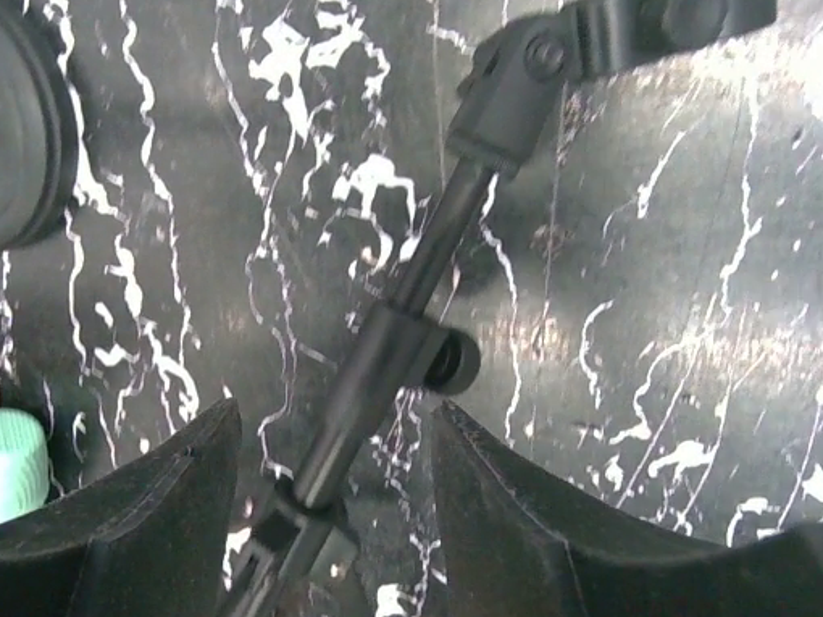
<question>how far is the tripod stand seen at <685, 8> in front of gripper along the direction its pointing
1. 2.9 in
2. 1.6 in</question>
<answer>1</answer>
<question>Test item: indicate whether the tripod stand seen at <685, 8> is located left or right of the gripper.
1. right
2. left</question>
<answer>1</answer>
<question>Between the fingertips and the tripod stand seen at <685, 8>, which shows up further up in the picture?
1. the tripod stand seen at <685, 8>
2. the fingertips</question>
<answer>1</answer>
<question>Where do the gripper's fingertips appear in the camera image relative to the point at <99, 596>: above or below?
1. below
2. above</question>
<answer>2</answer>
